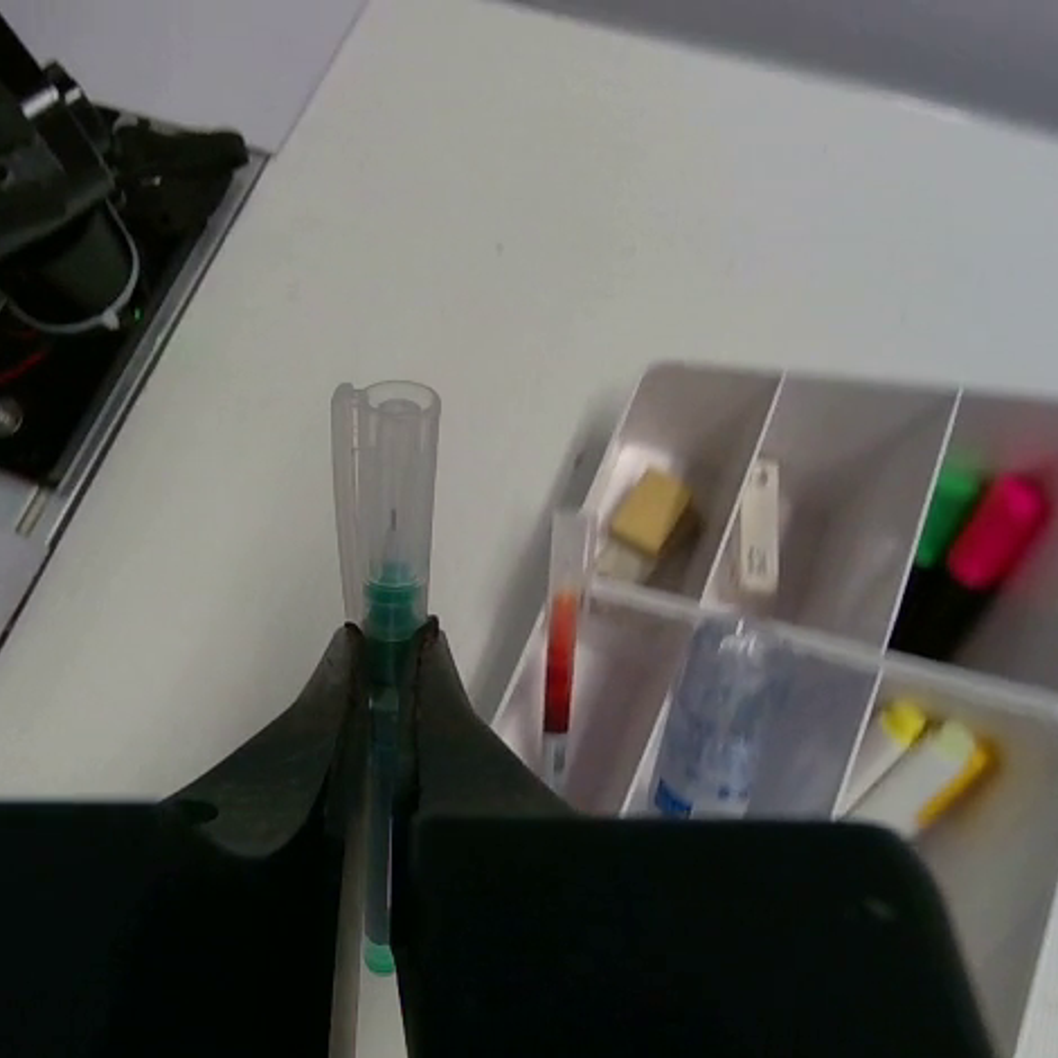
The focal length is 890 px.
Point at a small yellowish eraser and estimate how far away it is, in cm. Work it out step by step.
Position in the image: (649, 512)
Edges: (629, 546), (672, 474)
Size in pixels = sqrt((672 - 629)^2 + (546 - 474)^2) = 84 px
Real size: about 3.6 cm
Depth = focal length * real size / size in pixels = 890 * 3.6 / 84 = 38.1 cm
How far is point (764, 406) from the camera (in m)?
0.32
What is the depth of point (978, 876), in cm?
24.3
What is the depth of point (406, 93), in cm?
47.3
